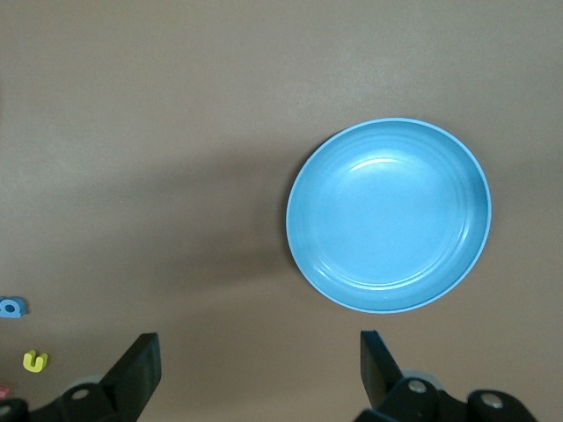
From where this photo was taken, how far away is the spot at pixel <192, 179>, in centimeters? It's 35.4 centimeters away.
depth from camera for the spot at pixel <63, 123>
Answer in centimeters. I'd say 34.6 centimeters.
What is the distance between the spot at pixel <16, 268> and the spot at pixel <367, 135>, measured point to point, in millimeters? About 416 millimeters apart.
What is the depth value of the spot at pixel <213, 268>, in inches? Somewhere near 14.9 inches.
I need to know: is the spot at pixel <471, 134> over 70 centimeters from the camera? no
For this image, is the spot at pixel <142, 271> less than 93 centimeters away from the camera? yes
